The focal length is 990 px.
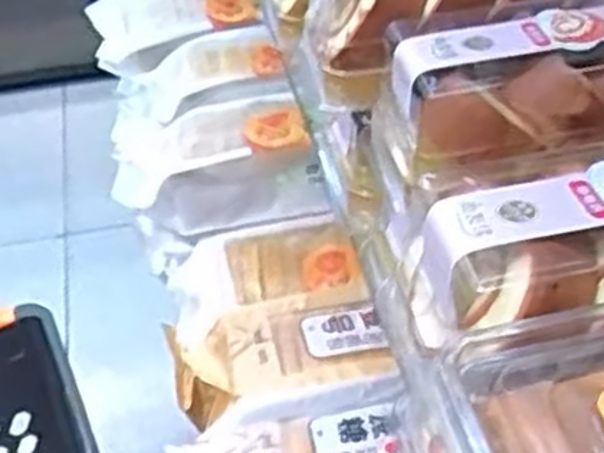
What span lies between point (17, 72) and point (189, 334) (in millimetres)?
1638

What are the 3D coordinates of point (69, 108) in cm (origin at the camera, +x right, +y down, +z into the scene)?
(-52.0, -26.3, 227.0)

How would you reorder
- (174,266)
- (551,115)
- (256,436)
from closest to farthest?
1. (551,115)
2. (256,436)
3. (174,266)

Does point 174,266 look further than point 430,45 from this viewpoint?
Yes

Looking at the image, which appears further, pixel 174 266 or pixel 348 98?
pixel 174 266

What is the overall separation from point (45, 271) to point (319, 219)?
3.841 ft

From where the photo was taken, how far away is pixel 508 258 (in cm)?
35.6

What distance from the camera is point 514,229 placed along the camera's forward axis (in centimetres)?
36.3

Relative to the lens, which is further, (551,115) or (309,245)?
(309,245)

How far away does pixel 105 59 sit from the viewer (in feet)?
3.726

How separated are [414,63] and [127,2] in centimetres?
74.2

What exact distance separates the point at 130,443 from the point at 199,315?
0.837 metres

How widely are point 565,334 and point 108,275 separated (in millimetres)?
1656

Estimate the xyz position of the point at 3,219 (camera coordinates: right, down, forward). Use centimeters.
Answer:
(-60.9, -1.3, 205.8)

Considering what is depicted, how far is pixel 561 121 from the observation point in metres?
0.464

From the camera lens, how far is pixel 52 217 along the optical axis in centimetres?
204.4

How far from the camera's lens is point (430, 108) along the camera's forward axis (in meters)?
0.463

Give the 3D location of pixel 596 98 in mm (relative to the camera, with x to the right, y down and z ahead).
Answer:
(137, -60, 464)

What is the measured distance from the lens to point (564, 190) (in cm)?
37.6

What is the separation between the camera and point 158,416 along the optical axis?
1648 millimetres

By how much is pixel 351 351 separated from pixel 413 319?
0.370 metres

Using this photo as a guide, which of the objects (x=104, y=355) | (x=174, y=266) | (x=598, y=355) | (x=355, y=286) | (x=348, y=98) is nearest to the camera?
(x=598, y=355)

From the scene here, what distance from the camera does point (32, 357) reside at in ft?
3.159
